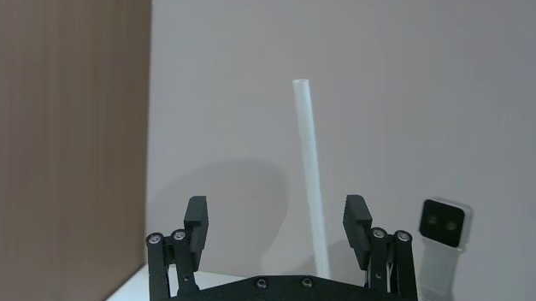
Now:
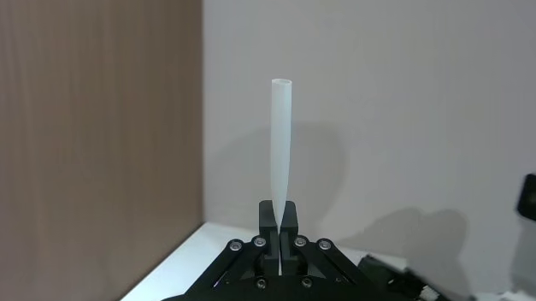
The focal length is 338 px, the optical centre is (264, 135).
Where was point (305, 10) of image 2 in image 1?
[336, 22]
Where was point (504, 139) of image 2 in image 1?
out of view
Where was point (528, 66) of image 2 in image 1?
out of view
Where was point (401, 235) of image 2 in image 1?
hidden
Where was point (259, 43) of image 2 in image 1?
[294, 55]
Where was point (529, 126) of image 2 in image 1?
out of view
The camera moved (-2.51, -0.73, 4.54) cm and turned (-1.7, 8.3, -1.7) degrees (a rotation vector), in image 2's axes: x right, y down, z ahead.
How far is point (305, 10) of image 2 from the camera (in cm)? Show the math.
In image 1: (336, 22)
Lens distortion: small
Corrected for the turn = (336, 22) rotated by (1.7, -8.3, 1.7) degrees = (290, 15)
Shift in x = 290 − 305 = -15 px
Pixels from centre = 290 − 264 = 26 px
Depth = (focal length × move right − pixels from centre × move ahead) / shift = (338 × (-2.51) − 26 × 4.54) / (-15) = (-848.38 − 118.04) / (-15) = -966.42 / (-15) = 64.4 cm
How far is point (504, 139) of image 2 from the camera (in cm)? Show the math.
In image 1: out of view, so can't triangulate
Estimated depth ≈ 62.6 cm
